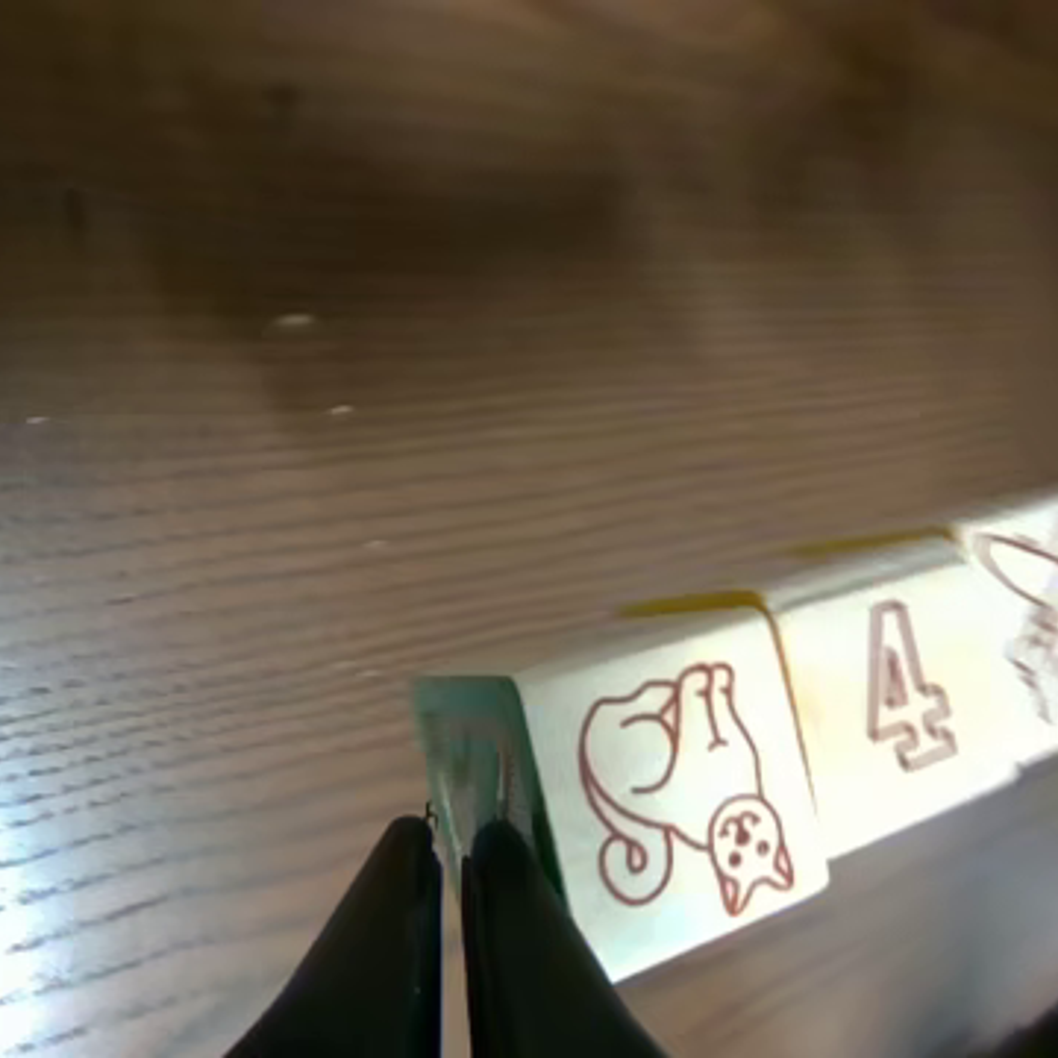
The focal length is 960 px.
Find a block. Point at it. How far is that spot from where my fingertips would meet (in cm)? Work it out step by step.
Where the fingertips would meet: pixel (447, 868), depth ≈ 9.5 cm
Block: pixel (615, 745), depth ≈ 8.5 cm
Ahead = object depth − fingertip depth = 8.5 − 9.5 = -1.0 cm
Right of the fingertips ≈ 1.5 cm
Down from the fingertips ≈ -1.5 cm
Total distance = √(ahead² + right² + down²) = √((-1.0)² + 1.5² + (-1.5)²) = 2.3 cm
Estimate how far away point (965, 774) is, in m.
0.104
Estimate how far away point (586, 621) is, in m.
0.215
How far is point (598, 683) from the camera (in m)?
0.085
